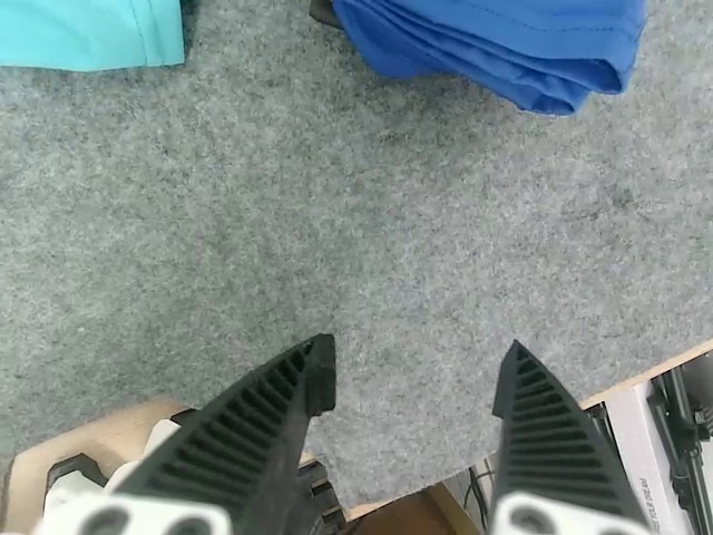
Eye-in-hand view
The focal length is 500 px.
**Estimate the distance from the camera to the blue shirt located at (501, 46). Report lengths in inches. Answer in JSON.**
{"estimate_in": 7.6}

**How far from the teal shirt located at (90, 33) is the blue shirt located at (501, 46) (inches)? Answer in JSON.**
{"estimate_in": 6.5}

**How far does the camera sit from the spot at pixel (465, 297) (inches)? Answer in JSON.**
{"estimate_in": 10.3}

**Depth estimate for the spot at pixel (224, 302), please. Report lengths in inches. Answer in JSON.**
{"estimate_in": 9.3}

